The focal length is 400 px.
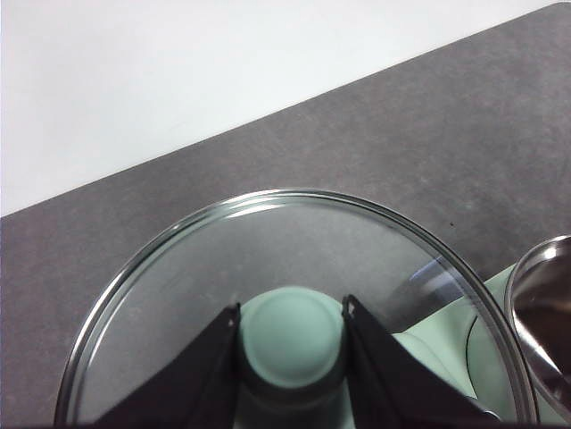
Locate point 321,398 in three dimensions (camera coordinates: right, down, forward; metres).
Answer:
(0.007, 0.046, 0.103)

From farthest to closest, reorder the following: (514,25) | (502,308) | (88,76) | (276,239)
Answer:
(514,25), (88,76), (502,308), (276,239)

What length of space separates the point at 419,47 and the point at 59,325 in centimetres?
65.2

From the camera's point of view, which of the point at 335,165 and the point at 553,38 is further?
the point at 553,38

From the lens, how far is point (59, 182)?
506 millimetres

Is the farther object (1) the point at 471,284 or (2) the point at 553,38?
(2) the point at 553,38

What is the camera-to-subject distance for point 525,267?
28.9 cm

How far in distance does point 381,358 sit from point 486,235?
17.30 inches

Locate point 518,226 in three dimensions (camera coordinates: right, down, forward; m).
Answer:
(0.266, 0.014, 0.479)

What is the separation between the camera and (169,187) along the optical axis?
1.737 ft

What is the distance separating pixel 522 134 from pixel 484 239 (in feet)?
0.65

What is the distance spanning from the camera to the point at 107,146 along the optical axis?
503mm

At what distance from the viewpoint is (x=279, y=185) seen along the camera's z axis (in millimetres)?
529

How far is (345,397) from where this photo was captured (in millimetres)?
106

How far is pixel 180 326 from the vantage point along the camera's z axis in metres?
0.15

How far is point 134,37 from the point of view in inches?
16.78

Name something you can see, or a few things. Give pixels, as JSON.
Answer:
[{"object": "glass lid", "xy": [294, 259]}]

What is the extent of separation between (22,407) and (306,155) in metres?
0.42
